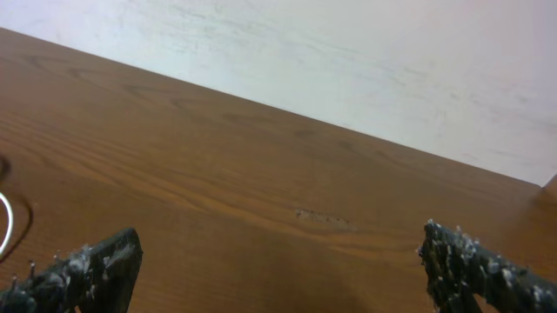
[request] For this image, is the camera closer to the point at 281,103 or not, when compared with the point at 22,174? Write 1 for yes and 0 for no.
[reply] 0
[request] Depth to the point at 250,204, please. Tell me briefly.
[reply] Approximately 35.1 cm.
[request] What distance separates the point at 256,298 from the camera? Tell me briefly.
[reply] Looks like 25.3 cm.
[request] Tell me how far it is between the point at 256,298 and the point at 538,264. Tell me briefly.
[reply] approx 40.3 cm
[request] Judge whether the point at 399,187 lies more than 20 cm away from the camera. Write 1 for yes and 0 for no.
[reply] 1
